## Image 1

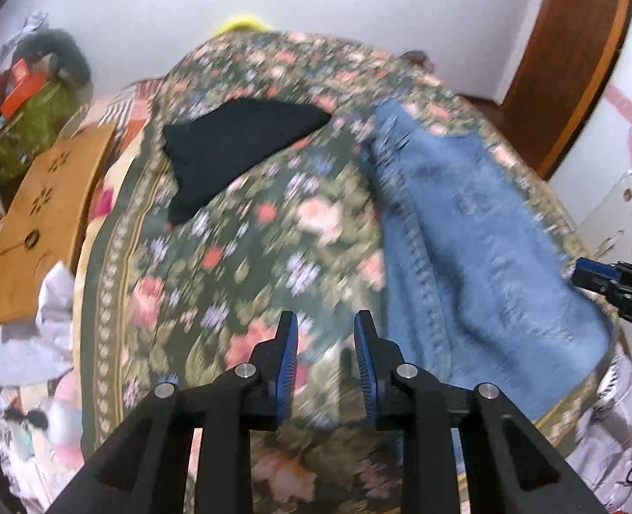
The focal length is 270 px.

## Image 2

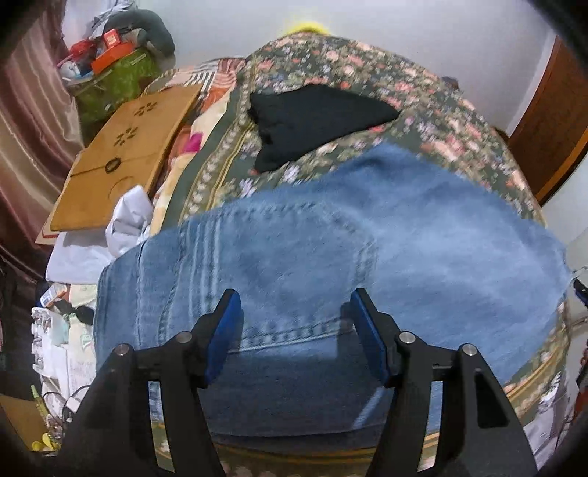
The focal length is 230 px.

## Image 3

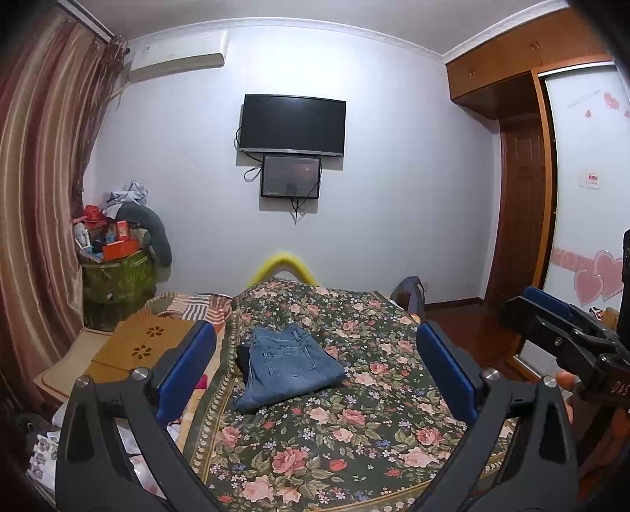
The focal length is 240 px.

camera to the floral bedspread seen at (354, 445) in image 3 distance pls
0.301 m

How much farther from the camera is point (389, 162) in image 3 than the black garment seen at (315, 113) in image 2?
1.365 m

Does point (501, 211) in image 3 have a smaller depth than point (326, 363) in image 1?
no

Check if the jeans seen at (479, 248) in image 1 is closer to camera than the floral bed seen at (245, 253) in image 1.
yes

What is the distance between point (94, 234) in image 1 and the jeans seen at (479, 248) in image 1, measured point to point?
0.398 m

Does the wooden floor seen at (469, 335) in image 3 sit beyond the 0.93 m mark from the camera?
yes

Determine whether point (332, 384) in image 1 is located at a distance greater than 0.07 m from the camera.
yes

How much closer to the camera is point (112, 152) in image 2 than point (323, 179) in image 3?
1.282 m

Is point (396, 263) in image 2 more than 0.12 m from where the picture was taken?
yes

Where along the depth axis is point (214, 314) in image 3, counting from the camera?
1.044 m

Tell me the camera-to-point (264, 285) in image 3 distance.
1.018 m

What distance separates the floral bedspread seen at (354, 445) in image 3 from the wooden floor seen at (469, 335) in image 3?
1.791 m

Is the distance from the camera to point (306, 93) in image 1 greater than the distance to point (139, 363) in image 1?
yes

